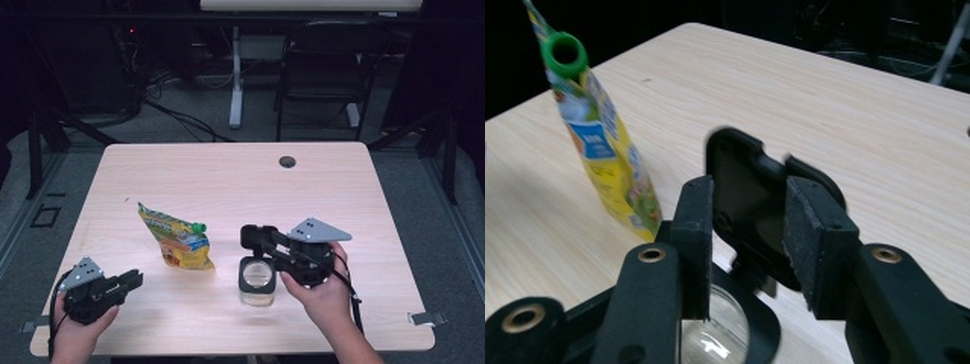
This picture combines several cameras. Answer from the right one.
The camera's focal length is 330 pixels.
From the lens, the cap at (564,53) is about 17.4 cm away.
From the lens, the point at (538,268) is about 28.1 cm away.
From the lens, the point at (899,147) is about 37.2 cm away.
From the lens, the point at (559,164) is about 37.4 cm away.
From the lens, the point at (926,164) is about 35.1 cm away.
